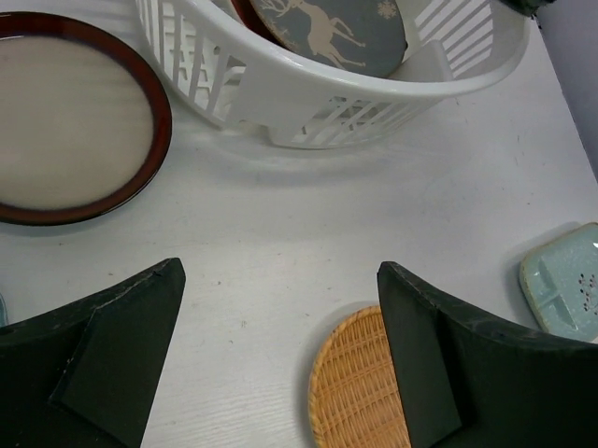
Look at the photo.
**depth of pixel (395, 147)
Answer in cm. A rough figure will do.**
I'd estimate 47 cm.

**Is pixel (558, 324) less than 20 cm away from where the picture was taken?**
No

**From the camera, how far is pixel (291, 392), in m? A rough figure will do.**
0.34 m or so.

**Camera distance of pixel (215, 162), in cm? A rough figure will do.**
It's roughly 38 cm from the lens.

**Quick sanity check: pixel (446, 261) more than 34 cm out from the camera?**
Yes

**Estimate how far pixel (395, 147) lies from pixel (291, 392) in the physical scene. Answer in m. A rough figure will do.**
Close to 0.32 m.

